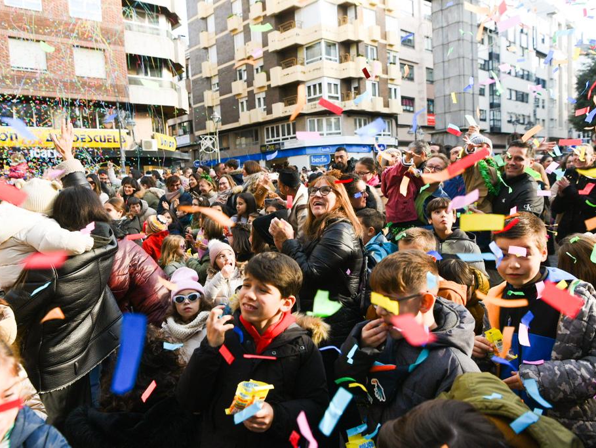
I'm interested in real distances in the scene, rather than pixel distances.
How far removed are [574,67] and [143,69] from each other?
45869 millimetres

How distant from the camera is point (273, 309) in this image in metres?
2.19

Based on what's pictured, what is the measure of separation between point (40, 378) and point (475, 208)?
4305 millimetres

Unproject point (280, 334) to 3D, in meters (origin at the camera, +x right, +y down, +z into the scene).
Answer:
(-0.08, 0.54, 2.14)

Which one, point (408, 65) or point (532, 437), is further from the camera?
point (408, 65)

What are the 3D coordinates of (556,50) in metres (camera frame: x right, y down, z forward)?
(21.15, -14.11, 35.65)

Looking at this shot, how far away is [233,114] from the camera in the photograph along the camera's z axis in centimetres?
3775

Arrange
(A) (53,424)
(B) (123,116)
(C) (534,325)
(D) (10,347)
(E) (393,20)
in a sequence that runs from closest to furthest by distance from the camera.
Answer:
(D) (10,347), (C) (534,325), (A) (53,424), (B) (123,116), (E) (393,20)

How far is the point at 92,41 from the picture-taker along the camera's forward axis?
79.6ft

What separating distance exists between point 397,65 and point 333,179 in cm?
3402

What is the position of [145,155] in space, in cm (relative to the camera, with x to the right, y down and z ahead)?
(-964, -432, 2739)

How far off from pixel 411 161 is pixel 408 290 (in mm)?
3602

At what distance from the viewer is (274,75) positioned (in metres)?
32.3

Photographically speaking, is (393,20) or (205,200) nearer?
(205,200)

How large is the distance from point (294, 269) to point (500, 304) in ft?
3.83

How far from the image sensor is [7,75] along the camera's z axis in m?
21.6

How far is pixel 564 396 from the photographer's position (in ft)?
6.28

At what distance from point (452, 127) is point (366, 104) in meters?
26.3

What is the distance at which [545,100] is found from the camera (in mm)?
47302

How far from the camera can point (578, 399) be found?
1.95 metres

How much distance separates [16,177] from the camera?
10.3 meters

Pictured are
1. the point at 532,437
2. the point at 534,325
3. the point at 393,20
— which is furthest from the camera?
the point at 393,20

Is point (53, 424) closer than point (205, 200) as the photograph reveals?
Yes
